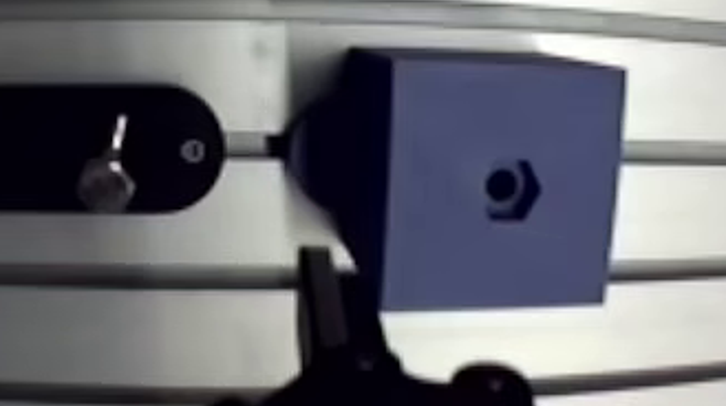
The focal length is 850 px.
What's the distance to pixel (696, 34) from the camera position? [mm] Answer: 333
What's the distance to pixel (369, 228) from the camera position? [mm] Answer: 261
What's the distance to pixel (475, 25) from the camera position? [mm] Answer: 311
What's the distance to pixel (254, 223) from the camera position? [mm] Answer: 310
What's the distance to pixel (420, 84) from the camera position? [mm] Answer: 237
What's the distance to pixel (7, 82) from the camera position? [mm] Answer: 282
